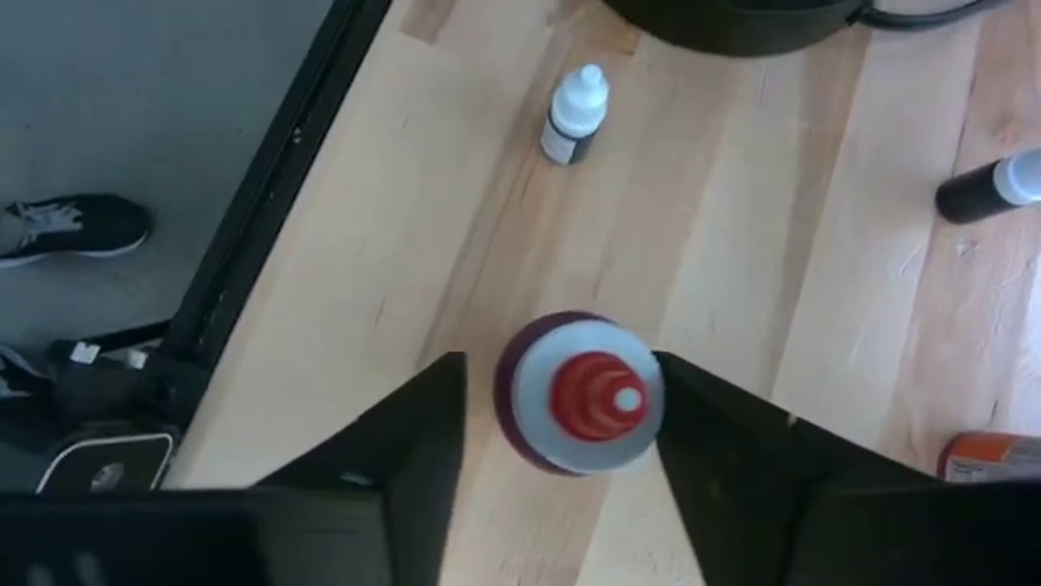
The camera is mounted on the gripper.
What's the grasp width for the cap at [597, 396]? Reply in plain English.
It measures about 16 mm.
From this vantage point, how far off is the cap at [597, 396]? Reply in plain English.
I'd say 89 mm.
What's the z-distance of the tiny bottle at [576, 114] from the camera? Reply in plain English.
Close to 168 mm.
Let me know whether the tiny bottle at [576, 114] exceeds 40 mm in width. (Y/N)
N
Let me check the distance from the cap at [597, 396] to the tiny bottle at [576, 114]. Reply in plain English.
~108 mm
